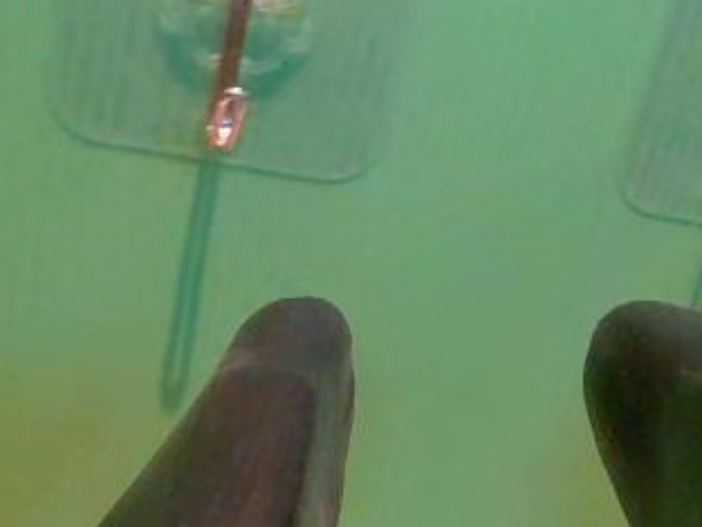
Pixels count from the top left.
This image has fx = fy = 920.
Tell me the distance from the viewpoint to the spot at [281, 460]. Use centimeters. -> 6.7
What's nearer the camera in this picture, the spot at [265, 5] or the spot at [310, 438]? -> spot at [310, 438]
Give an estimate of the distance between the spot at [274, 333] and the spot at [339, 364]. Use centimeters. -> 0.7
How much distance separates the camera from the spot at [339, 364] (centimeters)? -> 8.7
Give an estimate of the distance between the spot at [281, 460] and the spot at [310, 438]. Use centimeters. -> 0.5
